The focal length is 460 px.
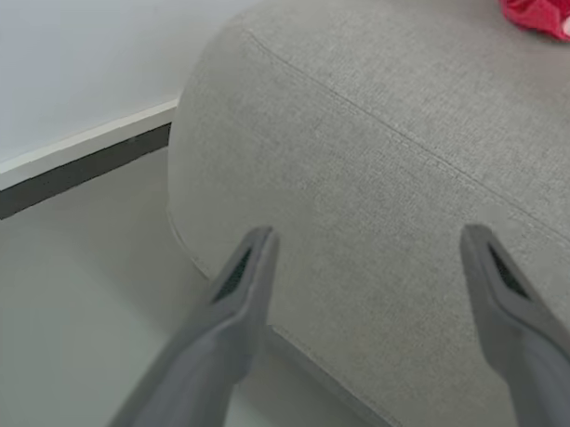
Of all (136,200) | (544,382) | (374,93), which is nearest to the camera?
(544,382)

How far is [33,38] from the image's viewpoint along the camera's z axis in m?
0.484

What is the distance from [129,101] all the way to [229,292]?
23.34 inches

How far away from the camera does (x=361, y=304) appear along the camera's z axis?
316 millimetres

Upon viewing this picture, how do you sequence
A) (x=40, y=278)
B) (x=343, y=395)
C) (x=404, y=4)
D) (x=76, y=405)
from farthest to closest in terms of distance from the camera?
(x=40, y=278)
(x=76, y=405)
(x=343, y=395)
(x=404, y=4)

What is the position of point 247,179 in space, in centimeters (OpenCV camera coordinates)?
(-2.6, -2.5, 33.9)

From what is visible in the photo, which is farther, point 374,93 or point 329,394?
point 329,394

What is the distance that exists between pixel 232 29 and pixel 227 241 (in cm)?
16.7

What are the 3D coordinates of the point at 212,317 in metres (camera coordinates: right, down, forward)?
(-0.012, 0.018, 0.084)

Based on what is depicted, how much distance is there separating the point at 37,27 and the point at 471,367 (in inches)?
19.75

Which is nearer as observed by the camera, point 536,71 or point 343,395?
point 536,71

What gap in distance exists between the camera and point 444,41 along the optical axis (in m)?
0.320

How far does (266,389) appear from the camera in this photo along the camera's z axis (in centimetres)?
48.7

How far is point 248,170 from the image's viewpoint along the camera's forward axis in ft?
1.099

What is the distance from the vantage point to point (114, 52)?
564 millimetres

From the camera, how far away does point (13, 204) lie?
580 millimetres

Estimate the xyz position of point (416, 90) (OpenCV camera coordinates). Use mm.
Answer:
(86, -82, 288)

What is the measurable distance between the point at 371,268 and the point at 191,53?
0.476 meters

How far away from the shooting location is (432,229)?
26.6 centimetres

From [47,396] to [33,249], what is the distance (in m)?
0.181

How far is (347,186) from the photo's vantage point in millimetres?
290

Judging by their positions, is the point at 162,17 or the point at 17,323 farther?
the point at 162,17

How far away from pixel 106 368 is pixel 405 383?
0.305 meters
